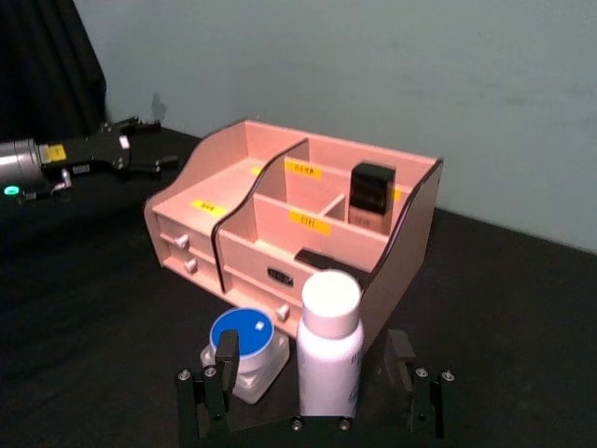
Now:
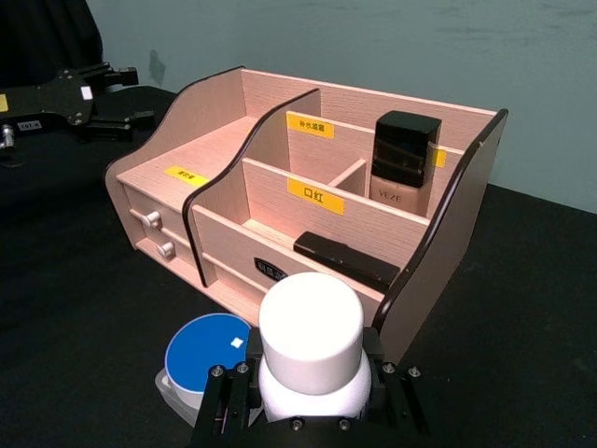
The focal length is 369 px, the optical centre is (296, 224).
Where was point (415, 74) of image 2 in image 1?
[381, 123]
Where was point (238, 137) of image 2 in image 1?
[245, 176]
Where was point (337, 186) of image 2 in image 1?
[325, 215]
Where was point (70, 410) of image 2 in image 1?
[132, 384]
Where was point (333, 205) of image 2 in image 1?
[322, 229]
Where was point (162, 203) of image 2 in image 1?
[192, 229]
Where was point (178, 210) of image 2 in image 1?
[206, 234]
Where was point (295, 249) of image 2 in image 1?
[295, 261]
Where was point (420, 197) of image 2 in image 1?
[383, 222]
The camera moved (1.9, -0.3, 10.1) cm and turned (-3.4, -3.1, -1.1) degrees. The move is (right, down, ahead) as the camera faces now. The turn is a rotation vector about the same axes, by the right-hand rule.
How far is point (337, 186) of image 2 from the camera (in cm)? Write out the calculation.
Same point in image 1: (325, 215)
Lens distortion: small
With the camera's turn undone = (325, 215) rotated by (3.4, 3.1, 1.1) degrees = (346, 194)
Disparity in x = 346 − 337 = 9 px, too small to triangulate
Depth ≈ 27.1 cm
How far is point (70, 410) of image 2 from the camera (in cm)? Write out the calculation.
Same point in image 1: (132, 384)
Lens distortion: small
With the camera's turn undone = (132, 384) rotated by (3.4, 3.1, 1.1) degrees = (156, 353)
Disparity in x = 156 − 70 = 86 px
Pixels from centre = 156 − 296 = -140 px
Depth = (focal length × move right − pixels from centre × move ahead) ÷ disparity = (369 × 1.9 − (-140) × 10.1) ÷ 86 = (701.1 − (-1414)) ÷ 86 = 2115.1 ÷ 86 = 24.6 cm
